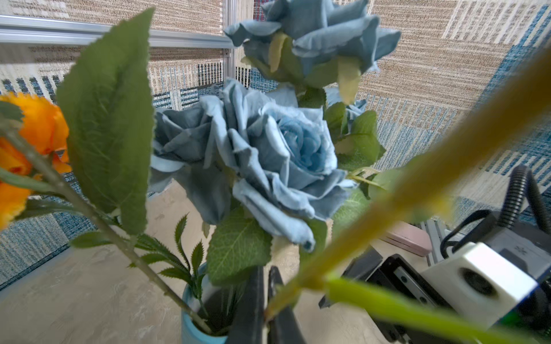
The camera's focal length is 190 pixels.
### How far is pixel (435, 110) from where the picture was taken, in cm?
48.4 centimeters

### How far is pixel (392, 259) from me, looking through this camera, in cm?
21.1 centimeters

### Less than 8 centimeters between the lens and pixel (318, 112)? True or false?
false

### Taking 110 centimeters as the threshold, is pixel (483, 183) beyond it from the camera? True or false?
false

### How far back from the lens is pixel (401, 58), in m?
0.473 meters

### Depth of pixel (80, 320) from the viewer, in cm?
31.7 centimeters

